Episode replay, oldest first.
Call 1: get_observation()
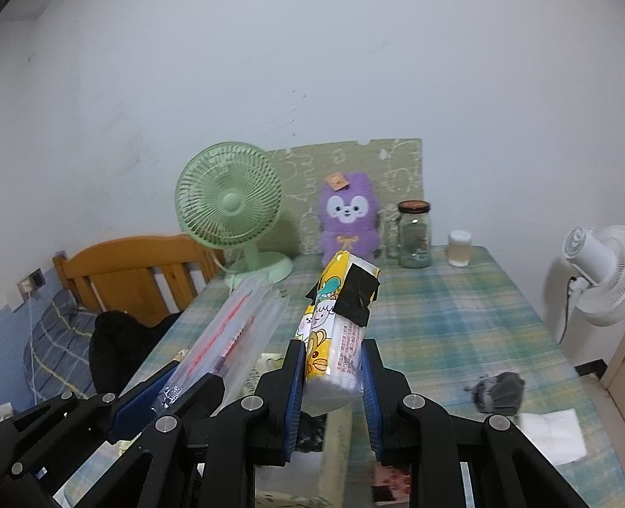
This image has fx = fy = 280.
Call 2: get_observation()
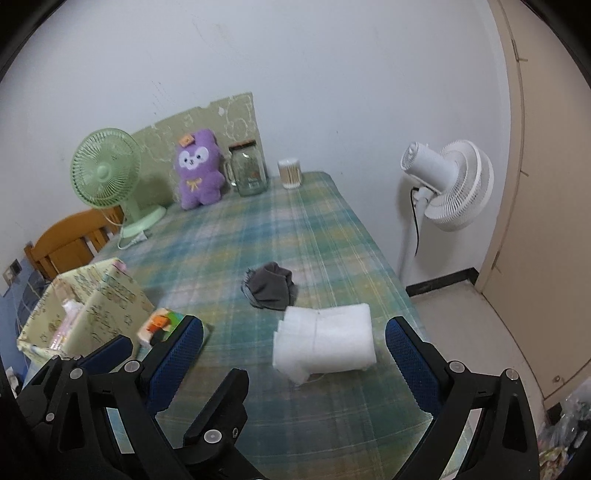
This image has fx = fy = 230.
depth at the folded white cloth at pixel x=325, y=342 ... 18.3 cm
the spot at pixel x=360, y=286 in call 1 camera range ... 13.2 cm
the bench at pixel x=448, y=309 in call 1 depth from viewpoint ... 44.6 cm
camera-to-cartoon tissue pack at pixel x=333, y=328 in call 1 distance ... 10.9 cm
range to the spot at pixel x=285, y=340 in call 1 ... 44.6 cm
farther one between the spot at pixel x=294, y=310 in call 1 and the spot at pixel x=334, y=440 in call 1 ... The spot at pixel x=294, y=310 in call 1
